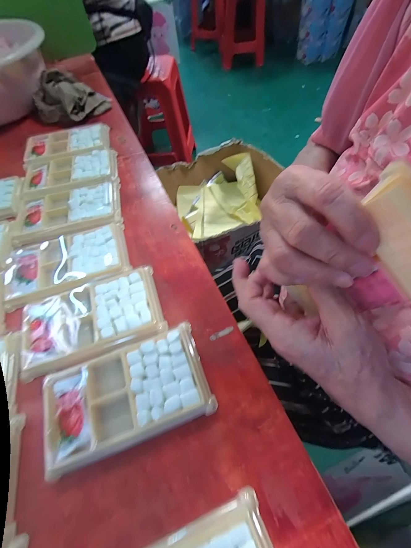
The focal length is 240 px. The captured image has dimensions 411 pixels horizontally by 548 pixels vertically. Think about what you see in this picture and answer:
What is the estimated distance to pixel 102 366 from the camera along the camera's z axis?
0.221 metres

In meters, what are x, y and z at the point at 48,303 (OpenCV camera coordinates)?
(-0.163, 0.031, 0.250)

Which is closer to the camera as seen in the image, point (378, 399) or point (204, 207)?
point (378, 399)

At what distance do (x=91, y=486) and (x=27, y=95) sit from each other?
60.0 cm

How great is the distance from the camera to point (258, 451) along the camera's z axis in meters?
0.186

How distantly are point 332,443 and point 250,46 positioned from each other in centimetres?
277.5

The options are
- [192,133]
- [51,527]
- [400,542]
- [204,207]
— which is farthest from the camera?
[192,133]

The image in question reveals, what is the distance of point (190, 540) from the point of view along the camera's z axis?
0.155 meters

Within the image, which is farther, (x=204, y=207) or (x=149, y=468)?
(x=204, y=207)

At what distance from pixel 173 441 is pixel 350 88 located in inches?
14.56

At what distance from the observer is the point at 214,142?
1.595m

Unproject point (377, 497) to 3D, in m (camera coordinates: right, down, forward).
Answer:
(0.324, 0.421, 0.455)

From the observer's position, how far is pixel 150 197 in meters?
0.338

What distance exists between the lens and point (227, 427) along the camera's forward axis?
195 millimetres

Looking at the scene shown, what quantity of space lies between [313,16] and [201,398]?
114.19 inches

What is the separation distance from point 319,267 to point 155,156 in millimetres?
1279

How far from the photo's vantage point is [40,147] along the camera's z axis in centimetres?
39.5

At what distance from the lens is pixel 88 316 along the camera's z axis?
240 millimetres

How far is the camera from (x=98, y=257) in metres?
0.277

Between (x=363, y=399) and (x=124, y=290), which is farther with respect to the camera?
(x=124, y=290)

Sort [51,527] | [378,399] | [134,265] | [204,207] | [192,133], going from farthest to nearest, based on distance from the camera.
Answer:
1. [192,133]
2. [204,207]
3. [134,265]
4. [51,527]
5. [378,399]

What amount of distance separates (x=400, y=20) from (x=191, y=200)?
0.968 metres

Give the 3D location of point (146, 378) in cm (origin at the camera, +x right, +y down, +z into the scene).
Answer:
(-5.1, 9.1, 20.9)
